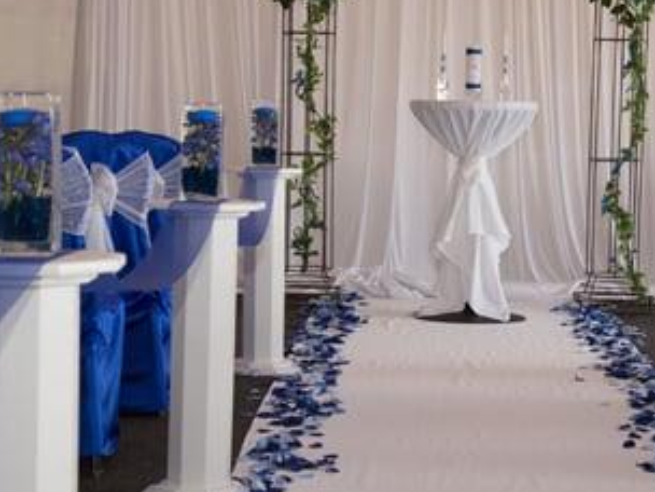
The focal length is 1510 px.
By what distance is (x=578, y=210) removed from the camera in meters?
8.97

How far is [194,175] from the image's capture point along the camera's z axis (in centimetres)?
415

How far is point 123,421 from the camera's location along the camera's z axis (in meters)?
5.14

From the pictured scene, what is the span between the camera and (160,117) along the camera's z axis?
29.5 ft

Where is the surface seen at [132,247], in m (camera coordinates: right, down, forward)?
(-0.64, 0.00, 5.01)

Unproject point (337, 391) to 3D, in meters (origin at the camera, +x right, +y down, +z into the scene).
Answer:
(0.04, 0.54, 5.68)

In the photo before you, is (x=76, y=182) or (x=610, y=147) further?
(x=610, y=147)

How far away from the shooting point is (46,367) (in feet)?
7.87

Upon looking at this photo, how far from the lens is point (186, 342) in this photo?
159 inches

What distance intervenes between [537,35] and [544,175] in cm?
84

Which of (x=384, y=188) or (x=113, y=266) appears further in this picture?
(x=384, y=188)

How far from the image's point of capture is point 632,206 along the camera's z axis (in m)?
8.44

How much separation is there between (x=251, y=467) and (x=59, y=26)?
5.32 meters

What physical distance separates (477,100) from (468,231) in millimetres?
648

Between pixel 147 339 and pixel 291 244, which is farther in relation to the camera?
pixel 291 244

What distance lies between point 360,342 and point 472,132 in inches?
46.6

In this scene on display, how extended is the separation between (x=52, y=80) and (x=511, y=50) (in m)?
2.76

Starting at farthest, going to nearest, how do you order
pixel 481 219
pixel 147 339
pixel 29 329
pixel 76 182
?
1. pixel 481 219
2. pixel 147 339
3. pixel 76 182
4. pixel 29 329

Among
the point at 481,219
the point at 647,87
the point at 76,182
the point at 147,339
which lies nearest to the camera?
the point at 76,182

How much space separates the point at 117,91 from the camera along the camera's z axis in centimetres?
896

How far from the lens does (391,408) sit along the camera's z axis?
5.37 m

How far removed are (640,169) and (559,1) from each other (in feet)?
3.68

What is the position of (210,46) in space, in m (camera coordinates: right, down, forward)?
(-0.69, -1.17, 8.91)
